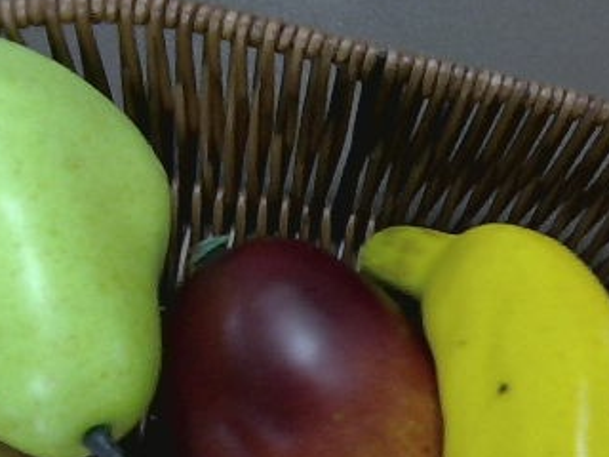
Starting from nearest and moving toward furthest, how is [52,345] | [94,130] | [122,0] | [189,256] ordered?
[52,345] < [94,130] < [122,0] < [189,256]

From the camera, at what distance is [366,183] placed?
22.6cm

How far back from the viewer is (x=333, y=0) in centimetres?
24.9

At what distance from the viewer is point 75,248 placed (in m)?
0.168

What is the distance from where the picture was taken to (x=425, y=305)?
181mm

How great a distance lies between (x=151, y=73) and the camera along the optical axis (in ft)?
0.698

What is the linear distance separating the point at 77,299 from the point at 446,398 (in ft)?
0.229

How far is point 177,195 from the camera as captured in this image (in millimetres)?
231

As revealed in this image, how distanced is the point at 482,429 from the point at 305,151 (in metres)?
0.098

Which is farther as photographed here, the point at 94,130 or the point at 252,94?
the point at 252,94

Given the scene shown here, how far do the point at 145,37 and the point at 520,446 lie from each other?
0.416ft

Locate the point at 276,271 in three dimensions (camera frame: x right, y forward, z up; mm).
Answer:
(-5, 178, -9)

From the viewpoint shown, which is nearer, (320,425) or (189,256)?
(320,425)

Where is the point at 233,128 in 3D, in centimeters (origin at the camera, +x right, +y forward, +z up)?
(-1.7, 22.0, 2.4)

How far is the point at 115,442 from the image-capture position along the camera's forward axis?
16.7 cm

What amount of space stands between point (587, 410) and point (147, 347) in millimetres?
84

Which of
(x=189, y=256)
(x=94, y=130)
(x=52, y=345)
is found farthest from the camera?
(x=189, y=256)

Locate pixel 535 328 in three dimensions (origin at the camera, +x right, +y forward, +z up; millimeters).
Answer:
(41, 151, -18)

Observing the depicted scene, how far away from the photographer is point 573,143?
207mm

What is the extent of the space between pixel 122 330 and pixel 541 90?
0.354 feet

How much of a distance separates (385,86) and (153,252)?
6.6 centimetres

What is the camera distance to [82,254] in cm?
16.9

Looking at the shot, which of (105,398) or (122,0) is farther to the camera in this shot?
(122,0)
